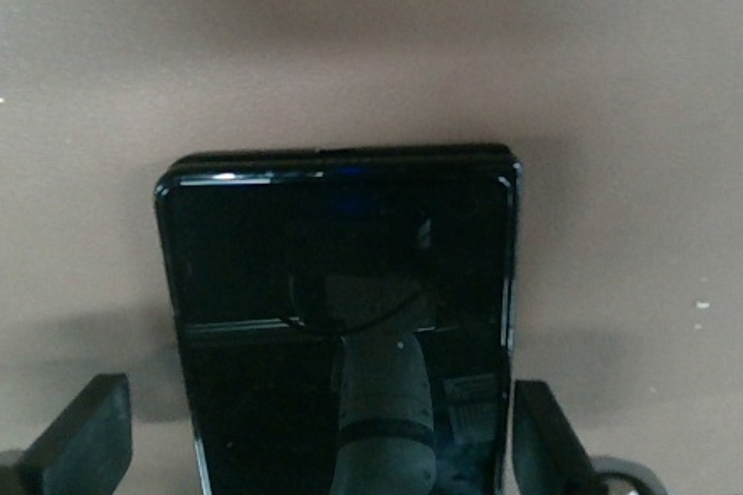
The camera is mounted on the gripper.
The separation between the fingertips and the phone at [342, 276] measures 5 centimetres.
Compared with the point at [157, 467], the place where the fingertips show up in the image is higher.
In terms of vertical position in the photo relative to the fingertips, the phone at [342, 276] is further up.
